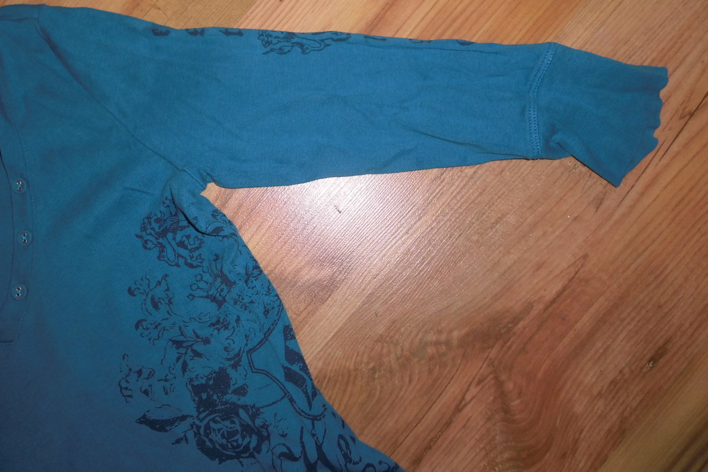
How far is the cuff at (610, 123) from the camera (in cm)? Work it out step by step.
Endpoints: (537, 96), (659, 124)
Real size: about 10.3 cm
Size in pixels = sqrt((659 - 537)^2 + (124 - 96)^2) = 125 px
Focal length: about 610 px
Distance = focal length * real size / size in pixels = 610 * 10.3 / 125 = 50.3 cm
